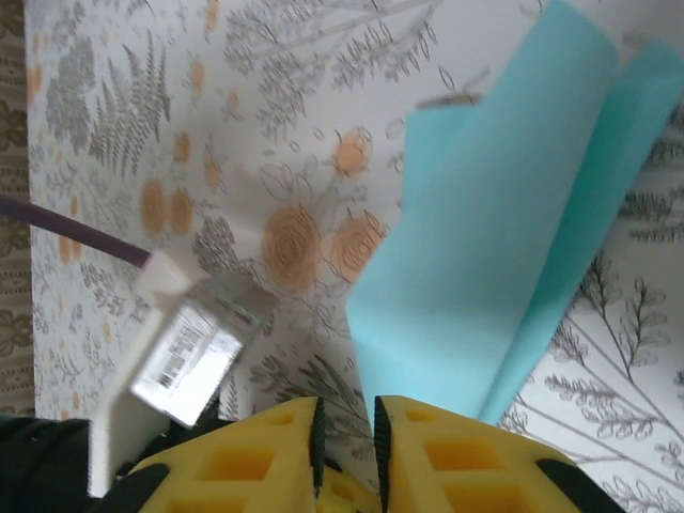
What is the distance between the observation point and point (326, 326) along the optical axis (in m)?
0.181

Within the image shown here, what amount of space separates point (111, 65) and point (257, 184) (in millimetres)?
218

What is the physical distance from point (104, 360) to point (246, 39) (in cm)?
30.8

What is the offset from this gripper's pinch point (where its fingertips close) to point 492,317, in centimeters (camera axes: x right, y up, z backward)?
(4.0, 1.8, -2.3)

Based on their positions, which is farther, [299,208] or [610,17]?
[299,208]

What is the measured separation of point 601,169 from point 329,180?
10.1 cm

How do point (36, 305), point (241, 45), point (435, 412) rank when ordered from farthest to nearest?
1. point (36, 305)
2. point (241, 45)
3. point (435, 412)

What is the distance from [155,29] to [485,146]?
0.856ft

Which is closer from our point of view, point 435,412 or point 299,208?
point 435,412

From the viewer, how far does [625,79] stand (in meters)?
0.104

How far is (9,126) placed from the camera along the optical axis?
54.6 cm

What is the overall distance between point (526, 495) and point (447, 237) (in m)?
0.075

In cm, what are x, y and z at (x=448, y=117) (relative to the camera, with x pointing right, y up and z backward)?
(3.4, 4.6, -13.8)

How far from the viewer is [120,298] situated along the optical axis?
0.338 meters

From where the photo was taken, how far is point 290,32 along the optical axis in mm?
188

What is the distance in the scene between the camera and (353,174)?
16.7cm

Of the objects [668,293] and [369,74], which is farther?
[369,74]

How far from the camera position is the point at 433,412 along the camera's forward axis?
8.0cm

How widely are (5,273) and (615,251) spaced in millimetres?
707

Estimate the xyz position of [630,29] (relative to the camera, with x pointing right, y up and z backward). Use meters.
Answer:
(0.072, 0.057, -0.104)

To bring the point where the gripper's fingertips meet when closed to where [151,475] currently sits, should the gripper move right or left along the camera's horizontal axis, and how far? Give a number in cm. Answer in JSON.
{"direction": "left", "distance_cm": 2.9}

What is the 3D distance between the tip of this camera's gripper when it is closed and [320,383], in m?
0.096

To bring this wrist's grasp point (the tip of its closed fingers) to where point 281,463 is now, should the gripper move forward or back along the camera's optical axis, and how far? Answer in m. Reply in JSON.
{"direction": "back", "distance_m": 0.029}

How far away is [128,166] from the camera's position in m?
0.314

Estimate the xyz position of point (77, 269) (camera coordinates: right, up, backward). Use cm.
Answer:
(-26.5, -1.4, -40.9)

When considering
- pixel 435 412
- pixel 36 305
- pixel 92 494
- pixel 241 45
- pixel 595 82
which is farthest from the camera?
pixel 36 305

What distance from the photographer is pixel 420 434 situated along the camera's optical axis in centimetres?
7.1
